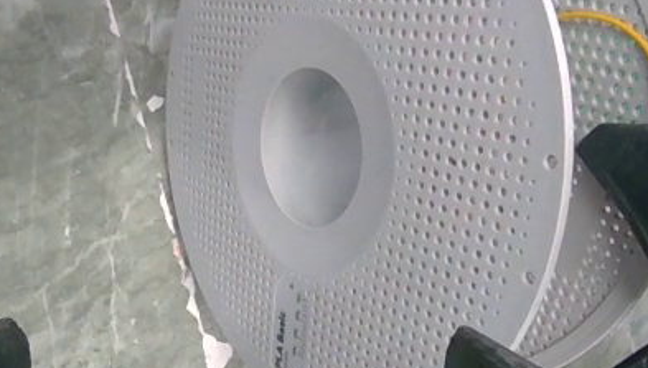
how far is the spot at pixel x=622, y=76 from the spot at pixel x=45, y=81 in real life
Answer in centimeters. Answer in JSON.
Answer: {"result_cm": 22.5}
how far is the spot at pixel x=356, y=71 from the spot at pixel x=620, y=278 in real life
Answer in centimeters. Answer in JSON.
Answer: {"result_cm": 10.7}
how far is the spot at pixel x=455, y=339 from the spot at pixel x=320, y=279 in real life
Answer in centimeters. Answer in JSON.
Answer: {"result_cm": 11.1}
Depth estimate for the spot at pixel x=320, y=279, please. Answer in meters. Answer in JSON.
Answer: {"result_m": 0.247}
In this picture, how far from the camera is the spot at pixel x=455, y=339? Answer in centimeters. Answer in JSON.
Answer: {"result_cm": 14.0}
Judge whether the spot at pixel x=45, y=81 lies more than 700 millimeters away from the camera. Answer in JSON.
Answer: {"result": false}
